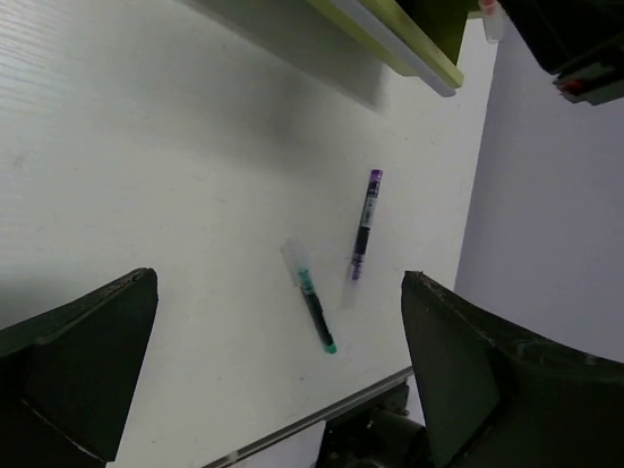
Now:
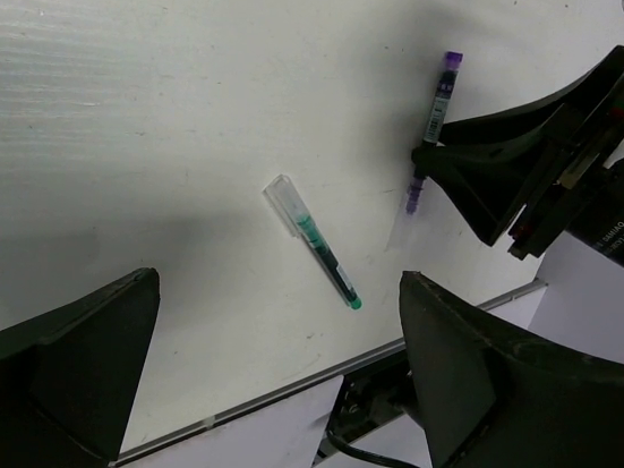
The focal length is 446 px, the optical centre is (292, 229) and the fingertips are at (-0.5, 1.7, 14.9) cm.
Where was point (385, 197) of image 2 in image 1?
[338, 267]
